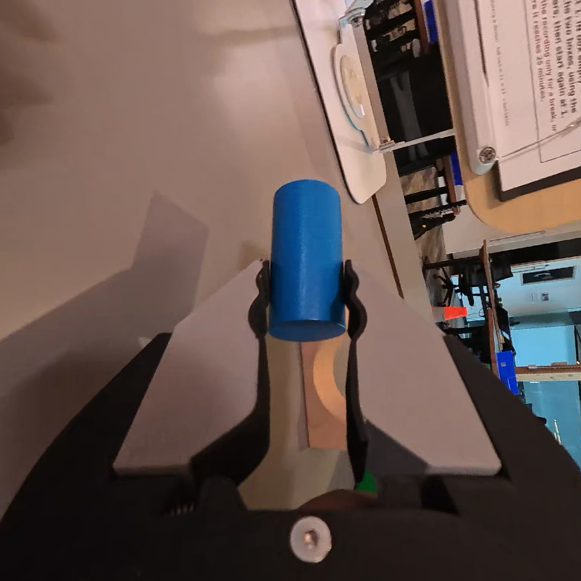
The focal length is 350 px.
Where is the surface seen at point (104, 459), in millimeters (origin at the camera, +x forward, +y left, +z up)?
(65, 33, -31)

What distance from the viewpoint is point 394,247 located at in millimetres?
479

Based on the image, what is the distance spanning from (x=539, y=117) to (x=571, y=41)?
0.049 m

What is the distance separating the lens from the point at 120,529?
5.5cm

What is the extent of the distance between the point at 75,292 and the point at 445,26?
293mm

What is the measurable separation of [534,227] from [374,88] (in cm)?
33.1

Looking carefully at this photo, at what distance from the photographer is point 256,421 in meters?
0.071

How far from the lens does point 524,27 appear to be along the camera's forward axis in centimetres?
24.2

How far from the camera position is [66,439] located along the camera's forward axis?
0.069 metres

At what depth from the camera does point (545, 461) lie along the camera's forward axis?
6.1 centimetres

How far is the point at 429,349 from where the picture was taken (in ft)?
0.286

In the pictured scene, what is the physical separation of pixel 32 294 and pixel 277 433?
140 millimetres

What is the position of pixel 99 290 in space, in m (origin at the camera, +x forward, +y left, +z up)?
(0.128, 0.066, -0.001)

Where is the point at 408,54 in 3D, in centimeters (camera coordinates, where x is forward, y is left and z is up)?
(166.6, -56.8, 110.9)

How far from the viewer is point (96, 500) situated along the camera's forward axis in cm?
5.9

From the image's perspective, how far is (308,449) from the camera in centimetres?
22.4
